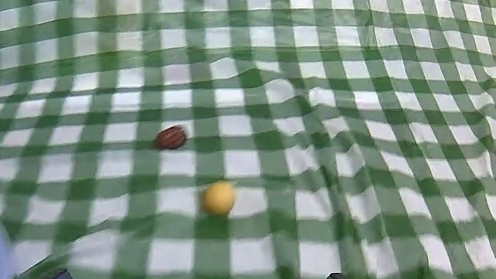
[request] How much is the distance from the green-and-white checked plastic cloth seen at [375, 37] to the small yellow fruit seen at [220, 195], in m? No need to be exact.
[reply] ~0.36 meters
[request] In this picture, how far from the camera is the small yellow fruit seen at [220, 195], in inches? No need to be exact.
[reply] ~12 inches
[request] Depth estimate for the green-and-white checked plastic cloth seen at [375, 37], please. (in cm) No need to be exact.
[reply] ~47 centimeters
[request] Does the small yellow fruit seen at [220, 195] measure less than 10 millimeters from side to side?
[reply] No
